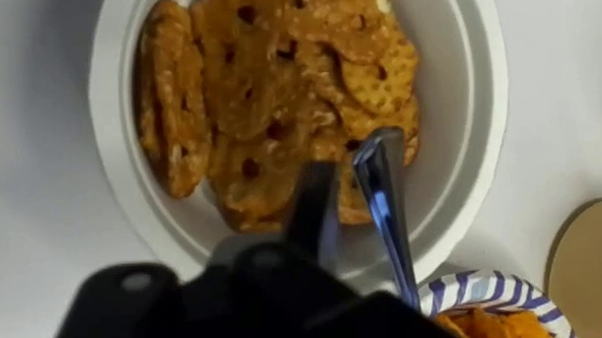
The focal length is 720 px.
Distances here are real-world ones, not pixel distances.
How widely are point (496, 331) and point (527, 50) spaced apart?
0.140m

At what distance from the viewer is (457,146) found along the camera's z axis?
27.8cm

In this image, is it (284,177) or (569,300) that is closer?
(284,177)

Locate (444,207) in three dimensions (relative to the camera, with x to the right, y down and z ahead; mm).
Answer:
(55, 15, 272)

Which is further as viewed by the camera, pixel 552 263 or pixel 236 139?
pixel 552 263

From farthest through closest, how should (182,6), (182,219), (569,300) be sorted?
(569,300), (182,6), (182,219)

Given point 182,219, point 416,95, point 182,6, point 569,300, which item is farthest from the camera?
point 569,300

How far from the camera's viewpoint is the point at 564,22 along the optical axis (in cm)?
36.6

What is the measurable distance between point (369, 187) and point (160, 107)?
0.237ft

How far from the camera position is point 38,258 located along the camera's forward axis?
26.2 cm

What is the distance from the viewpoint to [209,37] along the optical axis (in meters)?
0.258

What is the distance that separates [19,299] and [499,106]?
183 millimetres

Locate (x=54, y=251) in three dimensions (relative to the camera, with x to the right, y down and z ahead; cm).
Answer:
(-8.3, 2.8, 26.4)

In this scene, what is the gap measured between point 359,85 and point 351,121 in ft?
0.048

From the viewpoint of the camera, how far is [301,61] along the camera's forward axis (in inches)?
10.25

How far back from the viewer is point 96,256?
0.271 m

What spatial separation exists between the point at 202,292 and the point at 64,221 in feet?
0.524

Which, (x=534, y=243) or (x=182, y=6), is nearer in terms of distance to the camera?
(x=182, y=6)

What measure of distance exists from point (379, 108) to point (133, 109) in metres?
0.088

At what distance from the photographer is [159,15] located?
0.782ft

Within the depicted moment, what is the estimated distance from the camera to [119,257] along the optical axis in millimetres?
275

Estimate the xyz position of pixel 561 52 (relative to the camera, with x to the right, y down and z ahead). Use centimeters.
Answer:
(13.7, -6.1, 36.7)

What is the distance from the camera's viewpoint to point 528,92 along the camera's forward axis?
14.07 inches
